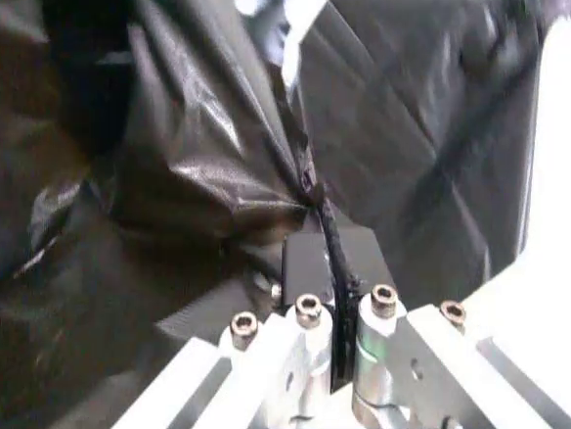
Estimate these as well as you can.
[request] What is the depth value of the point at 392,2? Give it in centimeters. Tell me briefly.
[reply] 32.6 centimeters.
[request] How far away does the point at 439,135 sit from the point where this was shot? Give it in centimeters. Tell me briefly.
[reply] 34.9 centimeters, roughly.
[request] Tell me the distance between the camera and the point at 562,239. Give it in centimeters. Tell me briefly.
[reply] Depth: 33.8 centimeters.
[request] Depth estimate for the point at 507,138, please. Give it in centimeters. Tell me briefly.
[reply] Estimated at 31.2 centimeters.
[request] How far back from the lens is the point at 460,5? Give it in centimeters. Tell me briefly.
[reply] The depth is 31.1 centimeters.
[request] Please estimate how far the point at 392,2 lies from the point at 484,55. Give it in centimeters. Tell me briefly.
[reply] They're about 10.0 centimeters apart.
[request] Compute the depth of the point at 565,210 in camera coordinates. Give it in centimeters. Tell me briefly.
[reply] About 33.2 centimeters.
